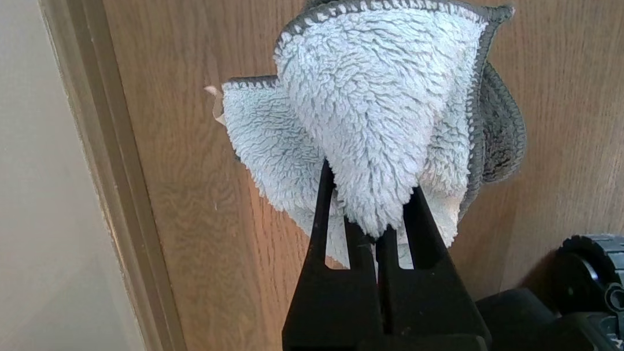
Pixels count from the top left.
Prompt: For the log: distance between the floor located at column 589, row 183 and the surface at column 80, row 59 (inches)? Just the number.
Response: 24.5

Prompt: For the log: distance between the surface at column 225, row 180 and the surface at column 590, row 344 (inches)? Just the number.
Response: 17.0

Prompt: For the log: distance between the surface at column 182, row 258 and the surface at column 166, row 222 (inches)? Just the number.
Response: 2.5

